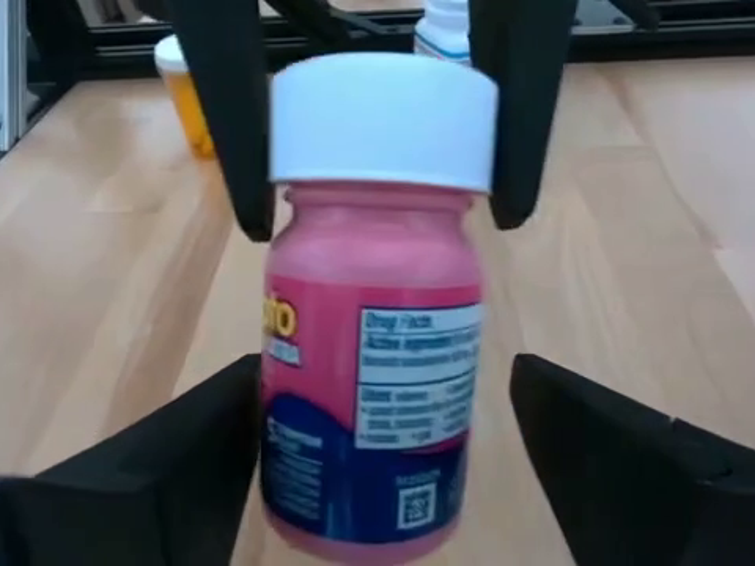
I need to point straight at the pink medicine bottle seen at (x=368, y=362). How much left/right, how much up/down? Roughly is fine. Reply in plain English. Getting the TCP in line with the pink medicine bottle seen at (x=368, y=362) takes 6 mm left and 19 mm up.
